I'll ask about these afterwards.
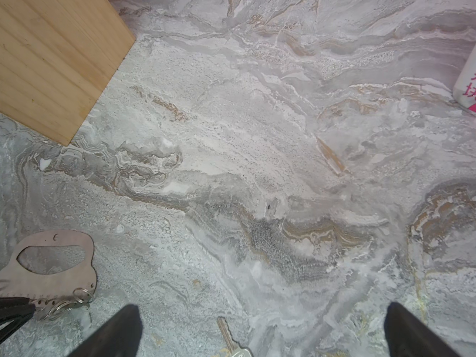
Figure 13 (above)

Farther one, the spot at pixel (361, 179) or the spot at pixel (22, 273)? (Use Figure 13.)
spot at pixel (22, 273)
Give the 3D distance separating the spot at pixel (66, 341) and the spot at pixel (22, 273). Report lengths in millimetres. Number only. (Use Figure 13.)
108
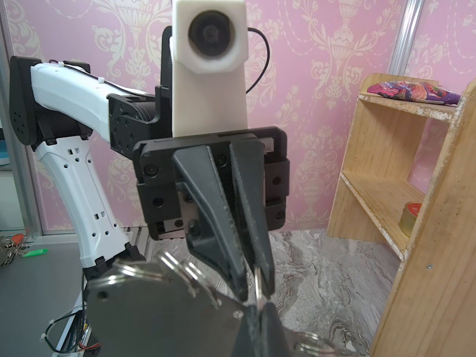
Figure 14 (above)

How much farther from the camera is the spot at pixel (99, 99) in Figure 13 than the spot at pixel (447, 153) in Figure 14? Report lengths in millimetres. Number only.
98
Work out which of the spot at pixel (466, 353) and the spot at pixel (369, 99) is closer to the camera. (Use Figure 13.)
spot at pixel (466, 353)
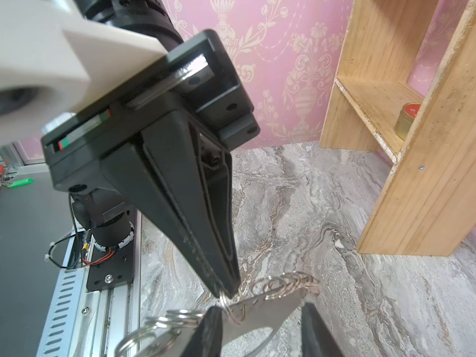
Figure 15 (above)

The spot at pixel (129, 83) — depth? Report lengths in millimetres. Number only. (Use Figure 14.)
650
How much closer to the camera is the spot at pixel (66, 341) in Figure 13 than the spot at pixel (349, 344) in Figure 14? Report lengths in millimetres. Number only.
184
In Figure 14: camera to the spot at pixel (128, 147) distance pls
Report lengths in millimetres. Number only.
264
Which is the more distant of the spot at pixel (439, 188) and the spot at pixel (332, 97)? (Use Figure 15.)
spot at pixel (332, 97)
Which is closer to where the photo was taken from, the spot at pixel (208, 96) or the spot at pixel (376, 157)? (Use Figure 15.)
spot at pixel (208, 96)
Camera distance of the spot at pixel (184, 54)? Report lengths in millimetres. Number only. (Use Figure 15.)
115
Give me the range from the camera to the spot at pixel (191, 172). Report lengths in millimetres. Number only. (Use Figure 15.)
112
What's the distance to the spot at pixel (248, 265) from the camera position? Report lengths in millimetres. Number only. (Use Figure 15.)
475
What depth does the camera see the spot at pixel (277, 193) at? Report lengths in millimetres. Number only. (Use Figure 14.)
182
